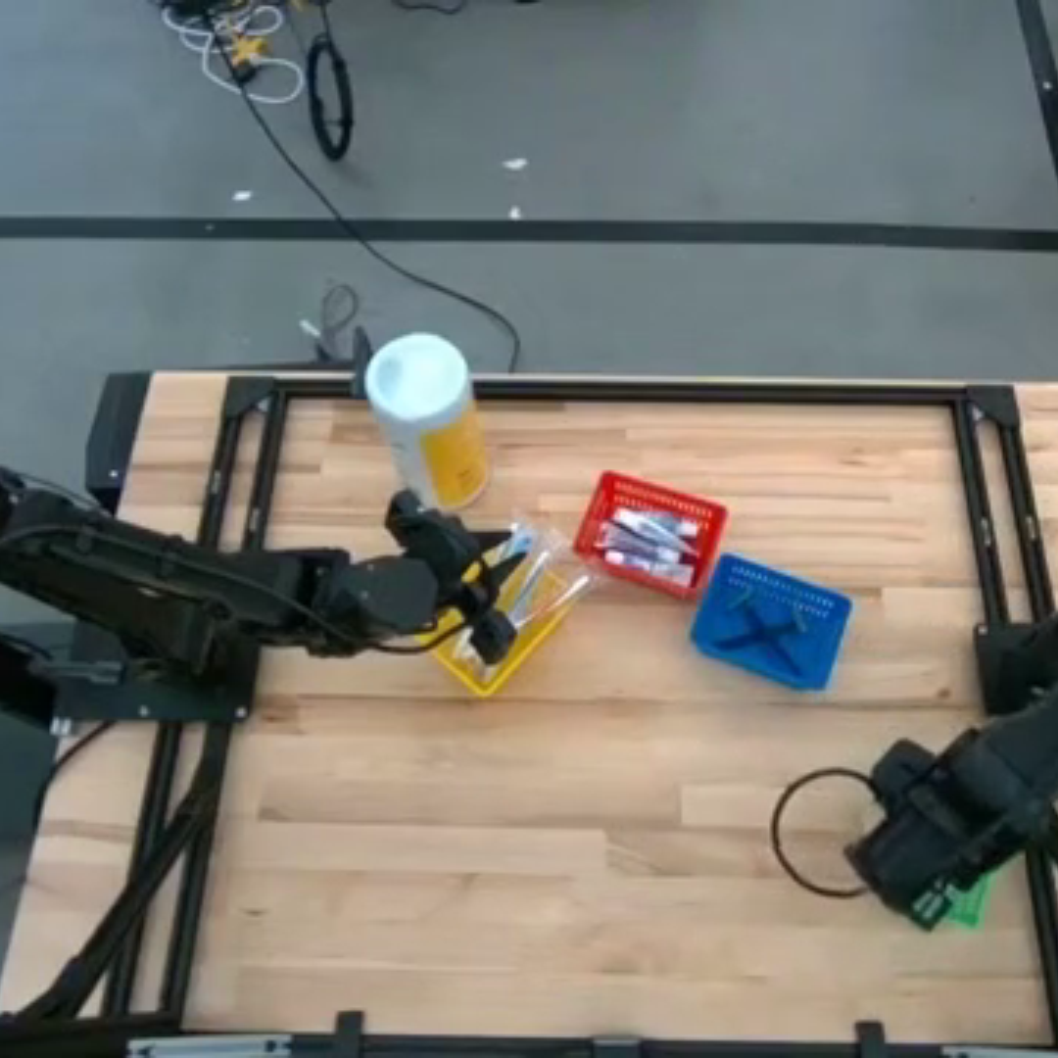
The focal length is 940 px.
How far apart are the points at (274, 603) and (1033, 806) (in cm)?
58.0
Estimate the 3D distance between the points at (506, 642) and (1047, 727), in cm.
43.4
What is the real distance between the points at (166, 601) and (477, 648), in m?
0.309
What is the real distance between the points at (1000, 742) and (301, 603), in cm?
54.2
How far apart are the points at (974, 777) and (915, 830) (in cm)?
7.5
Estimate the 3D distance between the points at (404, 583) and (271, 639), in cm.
12.7
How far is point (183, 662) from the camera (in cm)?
89.7
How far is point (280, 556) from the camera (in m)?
0.774
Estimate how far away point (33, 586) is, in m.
0.769
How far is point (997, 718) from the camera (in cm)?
63.2
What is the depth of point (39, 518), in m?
0.682
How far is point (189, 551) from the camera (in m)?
0.740
